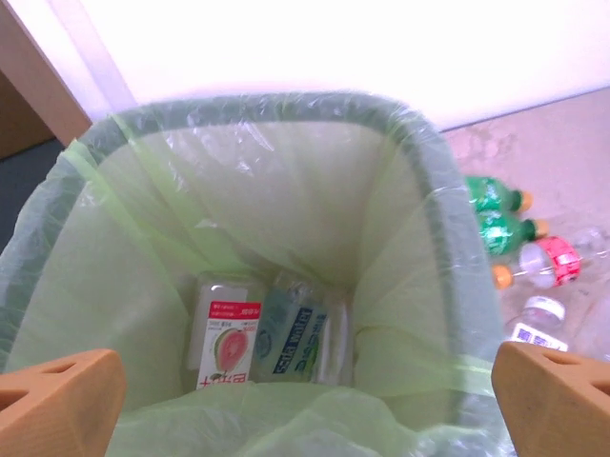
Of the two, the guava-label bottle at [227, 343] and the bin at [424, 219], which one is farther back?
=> The guava-label bottle, it's more distant.
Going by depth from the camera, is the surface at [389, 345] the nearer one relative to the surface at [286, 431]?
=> nope
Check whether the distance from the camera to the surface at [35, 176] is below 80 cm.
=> nope
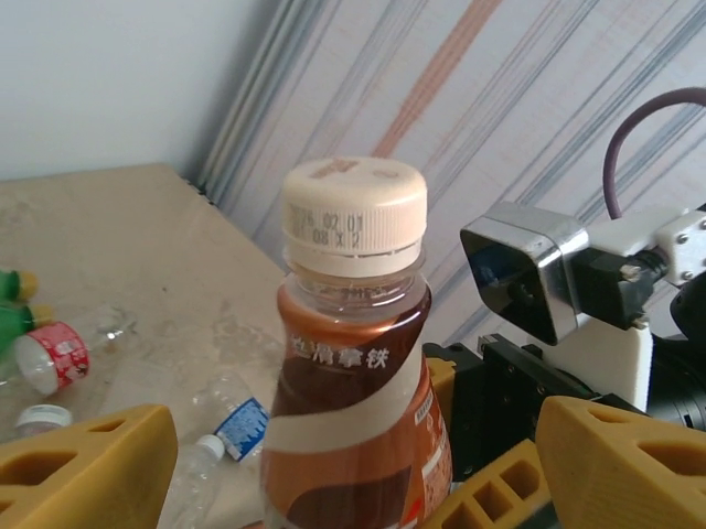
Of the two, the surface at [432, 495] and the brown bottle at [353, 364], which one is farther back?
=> The surface at [432, 495], it's more distant.
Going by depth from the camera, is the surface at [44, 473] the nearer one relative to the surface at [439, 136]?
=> yep
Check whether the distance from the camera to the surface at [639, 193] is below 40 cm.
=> nope
